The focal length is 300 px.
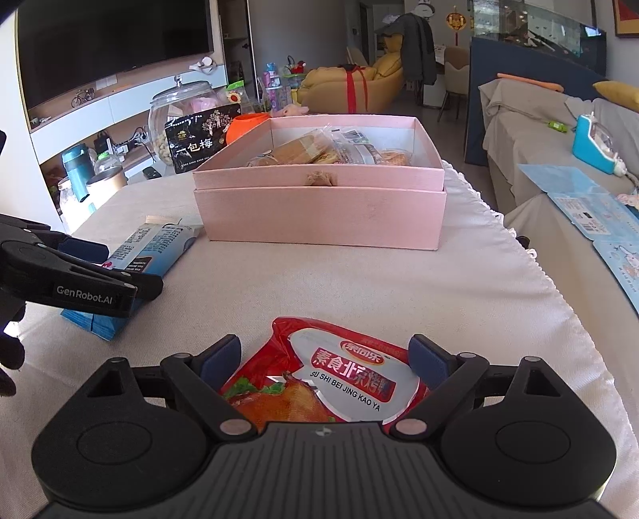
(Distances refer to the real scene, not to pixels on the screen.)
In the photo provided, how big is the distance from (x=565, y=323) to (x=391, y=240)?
0.143m

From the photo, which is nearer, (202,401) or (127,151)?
(202,401)

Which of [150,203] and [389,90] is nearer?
[150,203]

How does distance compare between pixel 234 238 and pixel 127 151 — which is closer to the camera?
pixel 234 238

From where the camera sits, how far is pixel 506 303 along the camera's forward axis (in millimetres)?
169

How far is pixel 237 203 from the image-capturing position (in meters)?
0.222

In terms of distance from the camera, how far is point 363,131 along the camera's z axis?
13.61 inches

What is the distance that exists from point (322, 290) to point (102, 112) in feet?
6.510

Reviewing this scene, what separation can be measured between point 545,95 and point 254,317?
72.39 inches

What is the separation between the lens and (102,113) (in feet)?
4.133

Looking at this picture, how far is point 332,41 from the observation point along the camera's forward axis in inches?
150.08

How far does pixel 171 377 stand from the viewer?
74 mm

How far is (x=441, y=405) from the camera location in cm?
6.3

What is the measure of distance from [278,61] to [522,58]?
9.088 ft

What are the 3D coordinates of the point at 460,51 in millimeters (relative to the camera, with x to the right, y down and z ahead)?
(1312, -2092, 2057)

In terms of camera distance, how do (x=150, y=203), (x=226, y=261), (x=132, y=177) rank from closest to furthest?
1. (x=226, y=261)
2. (x=150, y=203)
3. (x=132, y=177)

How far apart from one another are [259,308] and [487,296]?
0.150 m

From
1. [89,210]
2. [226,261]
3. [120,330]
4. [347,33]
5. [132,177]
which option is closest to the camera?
[120,330]

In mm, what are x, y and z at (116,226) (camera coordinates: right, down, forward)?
(-258, -53, 302)

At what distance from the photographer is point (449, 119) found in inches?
112.10

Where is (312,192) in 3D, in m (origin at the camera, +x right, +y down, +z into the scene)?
(-0.008, -0.054, 0.207)

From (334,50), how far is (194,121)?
4575 millimetres

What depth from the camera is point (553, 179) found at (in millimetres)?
552
